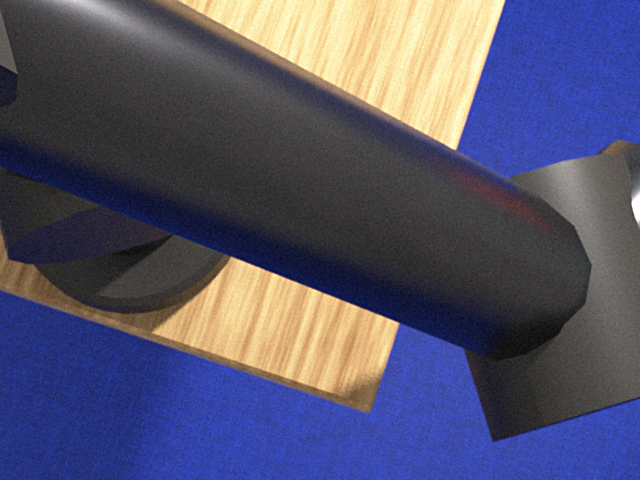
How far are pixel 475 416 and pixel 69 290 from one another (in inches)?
35.82

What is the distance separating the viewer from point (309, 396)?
63.36 inches

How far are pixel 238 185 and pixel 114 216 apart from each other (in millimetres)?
128

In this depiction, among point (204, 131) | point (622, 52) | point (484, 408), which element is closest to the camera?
point (204, 131)

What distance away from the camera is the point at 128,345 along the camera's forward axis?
1617mm

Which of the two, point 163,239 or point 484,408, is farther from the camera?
point 163,239

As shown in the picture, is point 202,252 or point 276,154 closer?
point 276,154

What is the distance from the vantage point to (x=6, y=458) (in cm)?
159.3

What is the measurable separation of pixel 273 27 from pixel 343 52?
0.04 m

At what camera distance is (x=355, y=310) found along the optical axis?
797mm

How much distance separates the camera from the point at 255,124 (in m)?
0.48

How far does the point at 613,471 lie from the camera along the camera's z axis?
1599 millimetres

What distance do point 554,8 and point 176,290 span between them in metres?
1.03

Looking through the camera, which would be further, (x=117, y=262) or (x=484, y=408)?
(x=117, y=262)

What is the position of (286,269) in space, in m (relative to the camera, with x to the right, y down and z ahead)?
(-0.012, 0.011, 0.535)

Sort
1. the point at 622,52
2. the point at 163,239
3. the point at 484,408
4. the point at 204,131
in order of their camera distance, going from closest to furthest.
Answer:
the point at 204,131
the point at 484,408
the point at 163,239
the point at 622,52

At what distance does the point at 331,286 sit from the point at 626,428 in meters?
1.12

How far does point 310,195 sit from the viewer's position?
1.660 feet

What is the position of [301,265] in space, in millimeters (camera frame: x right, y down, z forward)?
(-7, 9, 530)

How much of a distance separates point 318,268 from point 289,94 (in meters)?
0.07

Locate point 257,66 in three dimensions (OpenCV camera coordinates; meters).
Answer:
(-0.021, -0.058, 0.492)

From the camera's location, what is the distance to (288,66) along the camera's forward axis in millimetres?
514

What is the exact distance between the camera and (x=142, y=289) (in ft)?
2.50
